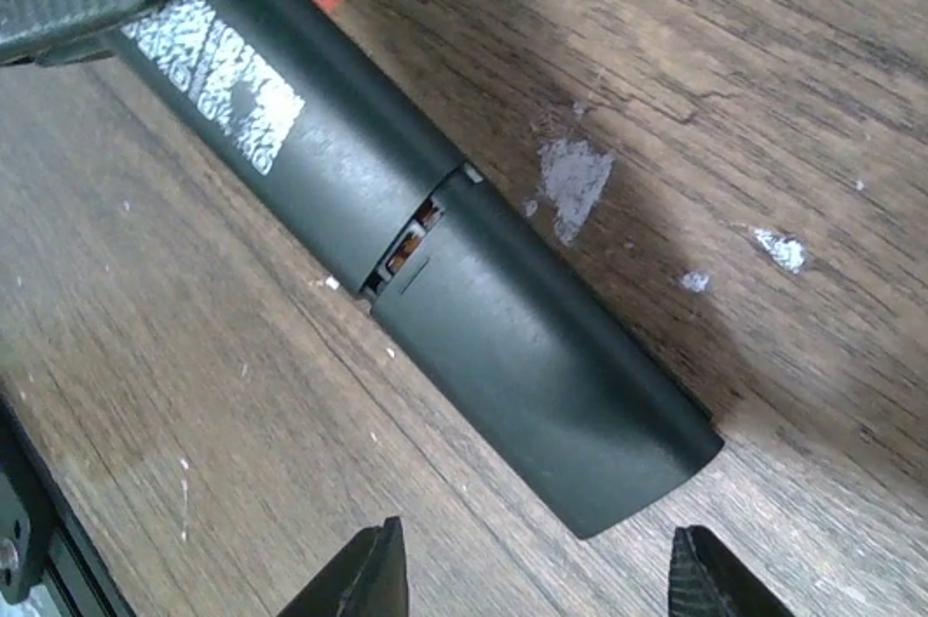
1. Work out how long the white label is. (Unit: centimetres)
It measures roughly 3.4 centimeters.
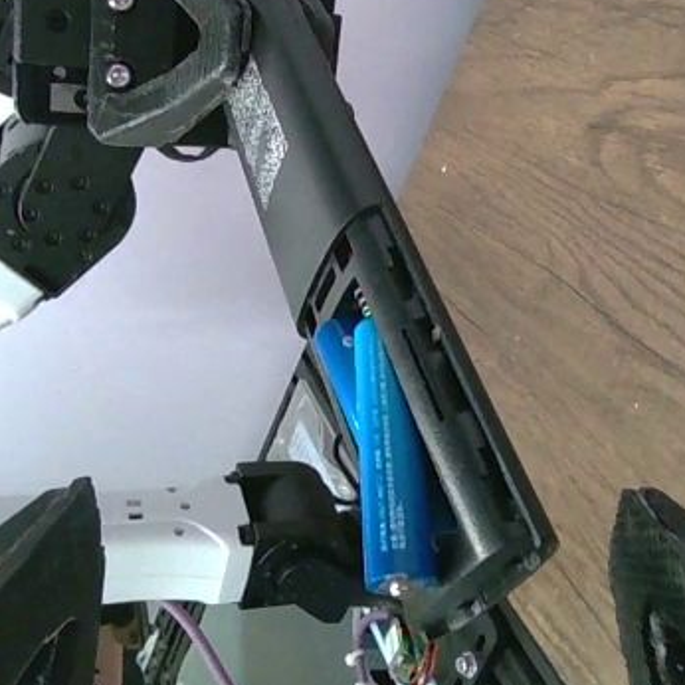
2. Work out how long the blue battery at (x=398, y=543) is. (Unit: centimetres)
It measures roughly 3.8 centimeters.
